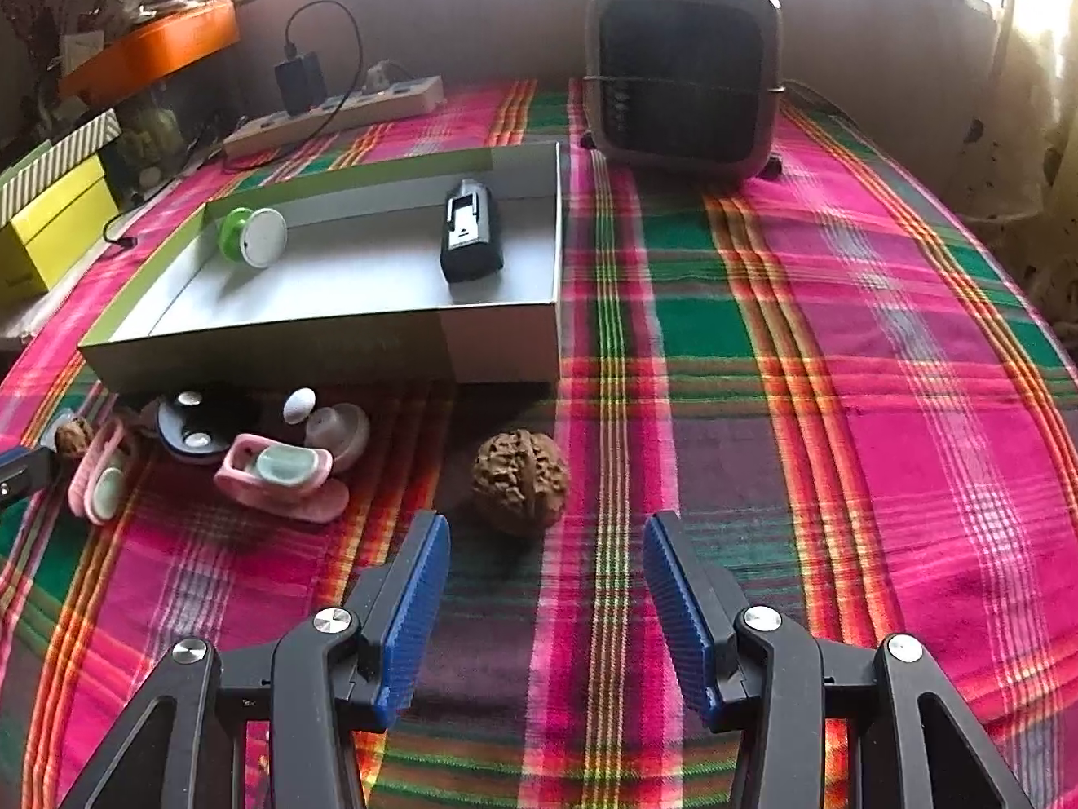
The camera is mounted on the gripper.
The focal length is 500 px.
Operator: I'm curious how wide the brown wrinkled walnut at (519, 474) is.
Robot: About 2.6cm
